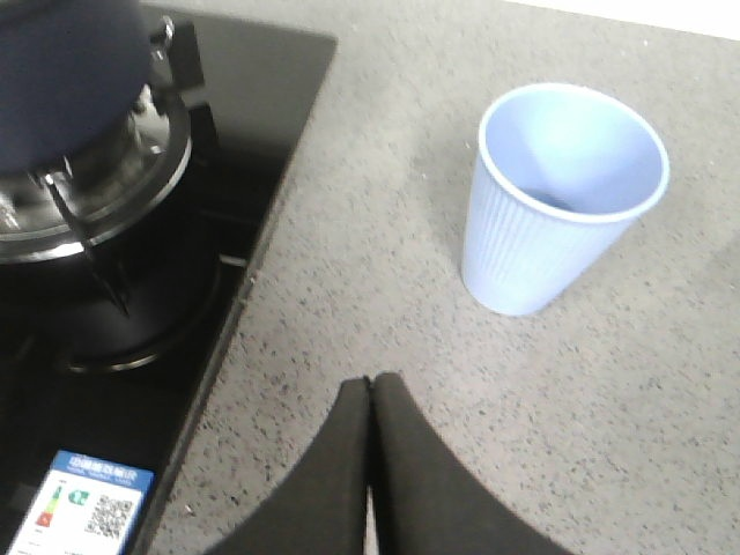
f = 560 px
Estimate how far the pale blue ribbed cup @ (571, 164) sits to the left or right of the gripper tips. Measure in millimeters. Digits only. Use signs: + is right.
+104
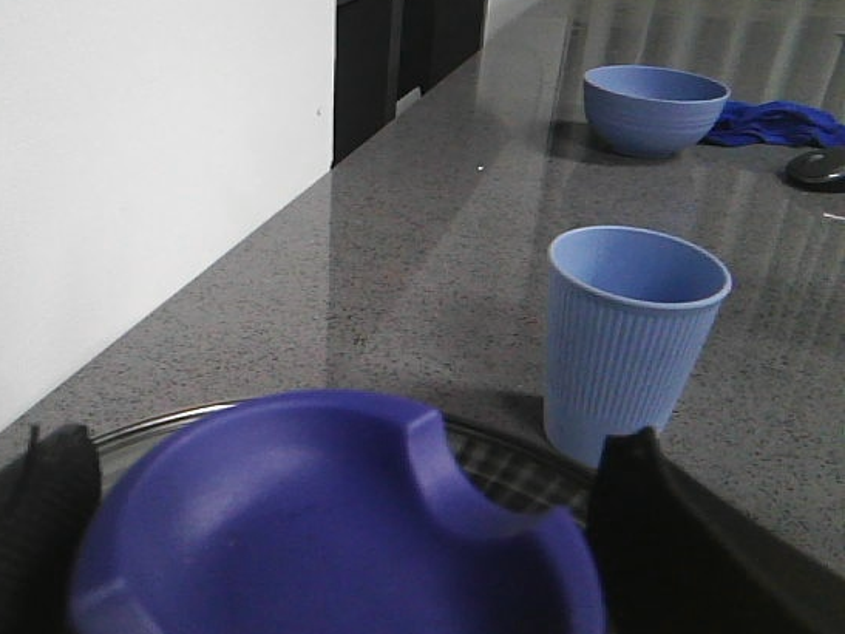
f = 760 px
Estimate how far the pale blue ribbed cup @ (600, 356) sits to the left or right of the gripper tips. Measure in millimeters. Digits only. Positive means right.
+118
